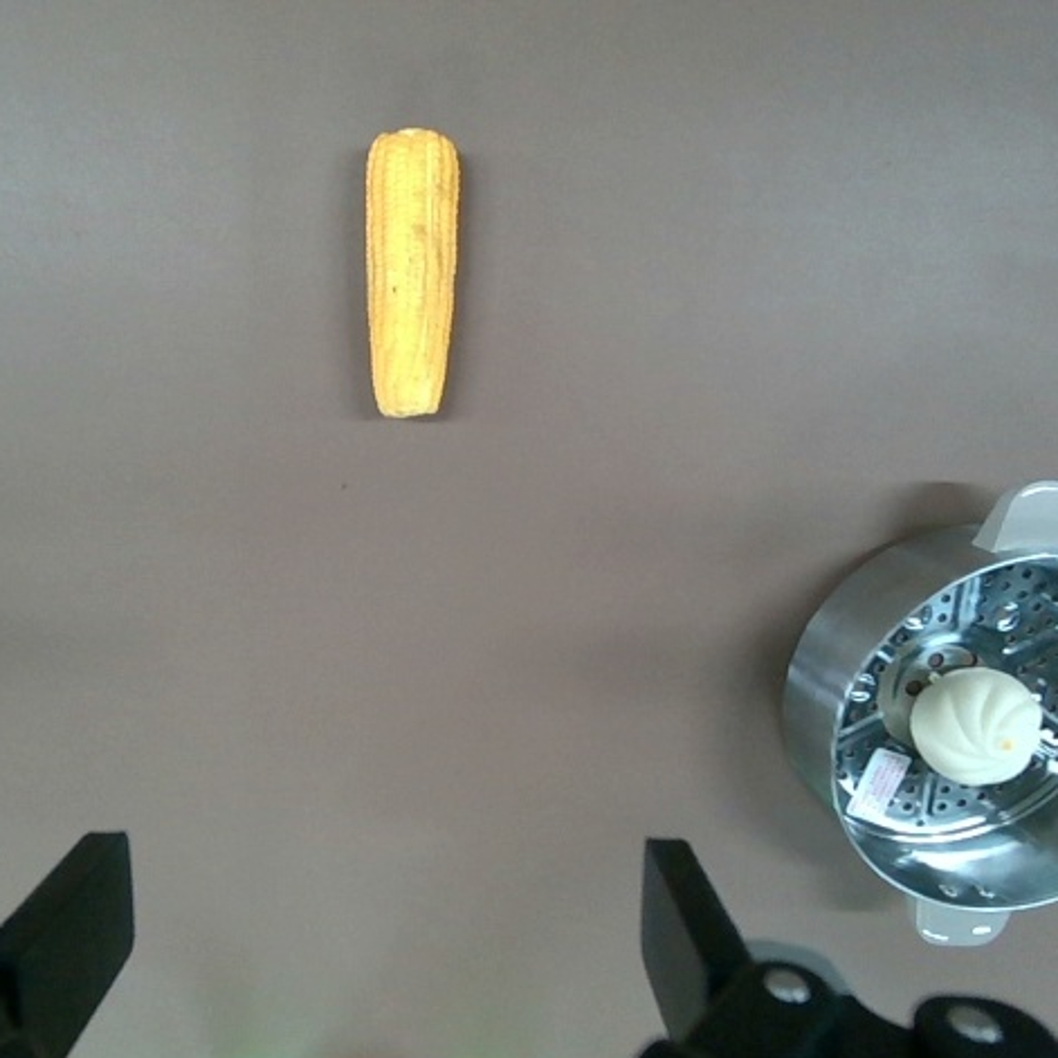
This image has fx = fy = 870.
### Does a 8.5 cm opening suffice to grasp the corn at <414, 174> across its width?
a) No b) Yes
b

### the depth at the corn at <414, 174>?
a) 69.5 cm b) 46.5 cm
b

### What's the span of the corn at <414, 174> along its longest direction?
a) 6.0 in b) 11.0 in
a

